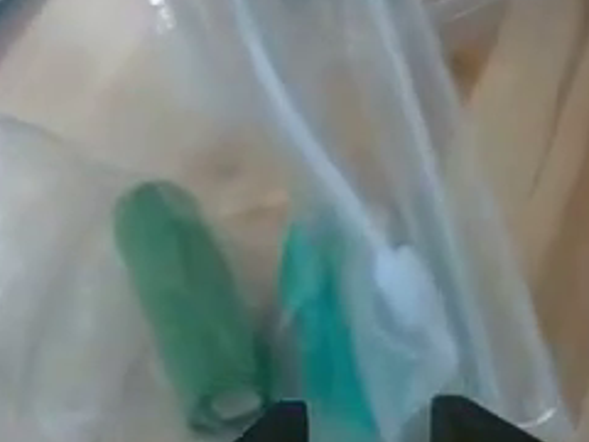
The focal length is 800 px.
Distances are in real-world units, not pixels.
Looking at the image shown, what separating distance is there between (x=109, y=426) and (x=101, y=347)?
3.9 centimetres

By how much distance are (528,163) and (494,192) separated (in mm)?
22

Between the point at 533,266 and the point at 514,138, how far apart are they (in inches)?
2.80

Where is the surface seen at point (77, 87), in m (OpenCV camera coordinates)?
(-0.125, -0.076, 0.463)

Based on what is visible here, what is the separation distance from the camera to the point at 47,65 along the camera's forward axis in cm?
48.1

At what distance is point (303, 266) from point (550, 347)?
0.339 ft

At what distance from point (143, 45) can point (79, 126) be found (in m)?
0.063

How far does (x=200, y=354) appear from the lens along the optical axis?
0.313 m

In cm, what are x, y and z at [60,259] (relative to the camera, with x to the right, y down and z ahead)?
(-11.4, 1.9, 38.4)

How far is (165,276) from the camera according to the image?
1.104 feet

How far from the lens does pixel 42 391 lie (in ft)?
1.154

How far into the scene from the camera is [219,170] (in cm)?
40.0

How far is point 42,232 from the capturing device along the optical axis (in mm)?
393

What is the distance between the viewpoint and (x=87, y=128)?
441 millimetres

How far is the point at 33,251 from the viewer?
0.387 metres

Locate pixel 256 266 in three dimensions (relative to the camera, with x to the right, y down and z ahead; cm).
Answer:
(-1.7, 2.1, 35.8)

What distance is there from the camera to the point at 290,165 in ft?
1.268
